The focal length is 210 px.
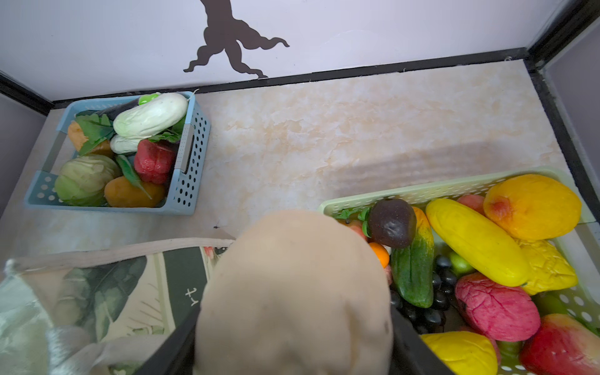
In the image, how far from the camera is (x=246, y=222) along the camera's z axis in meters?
0.38

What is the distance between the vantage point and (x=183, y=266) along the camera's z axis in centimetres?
25.0

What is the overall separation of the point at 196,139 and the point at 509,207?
46.4 centimetres

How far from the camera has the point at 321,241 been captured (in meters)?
0.07

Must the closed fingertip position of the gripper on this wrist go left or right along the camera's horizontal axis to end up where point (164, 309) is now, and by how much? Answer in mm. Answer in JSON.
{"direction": "left", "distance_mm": 127}

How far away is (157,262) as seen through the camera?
22.2 cm

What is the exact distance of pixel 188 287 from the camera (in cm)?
24.7

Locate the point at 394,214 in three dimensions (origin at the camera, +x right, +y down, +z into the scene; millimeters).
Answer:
(123, 40, 252)

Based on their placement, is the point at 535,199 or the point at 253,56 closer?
the point at 535,199

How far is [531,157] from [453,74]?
0.18m

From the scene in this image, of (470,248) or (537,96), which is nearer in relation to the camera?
(470,248)

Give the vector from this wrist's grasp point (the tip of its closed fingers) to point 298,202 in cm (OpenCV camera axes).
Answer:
(1.2, -1.1, 27.8)

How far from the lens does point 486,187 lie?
27.8 cm

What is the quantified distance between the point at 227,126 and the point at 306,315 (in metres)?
0.44

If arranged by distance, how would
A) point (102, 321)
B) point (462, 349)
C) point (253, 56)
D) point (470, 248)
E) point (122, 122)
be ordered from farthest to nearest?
point (253, 56) → point (122, 122) → point (470, 248) → point (462, 349) → point (102, 321)

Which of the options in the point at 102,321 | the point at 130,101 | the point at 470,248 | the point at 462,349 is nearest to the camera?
the point at 102,321

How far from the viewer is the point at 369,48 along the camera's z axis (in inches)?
17.08

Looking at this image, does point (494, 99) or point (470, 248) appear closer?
point (470, 248)

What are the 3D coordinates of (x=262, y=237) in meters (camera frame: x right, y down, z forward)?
(-0.011, 0.020, 0.075)

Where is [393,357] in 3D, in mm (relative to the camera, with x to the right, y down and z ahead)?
(35, 57, 71)

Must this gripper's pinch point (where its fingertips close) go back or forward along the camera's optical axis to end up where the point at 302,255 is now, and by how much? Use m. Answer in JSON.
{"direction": "back", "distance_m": 0.024}

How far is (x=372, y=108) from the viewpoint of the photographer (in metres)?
0.41

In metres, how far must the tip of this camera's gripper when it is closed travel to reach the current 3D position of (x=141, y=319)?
0.18

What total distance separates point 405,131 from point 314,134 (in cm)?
16.5

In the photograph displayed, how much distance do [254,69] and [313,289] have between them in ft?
1.66

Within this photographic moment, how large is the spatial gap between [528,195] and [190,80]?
24.90 inches

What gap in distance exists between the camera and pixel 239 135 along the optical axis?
17.30 inches
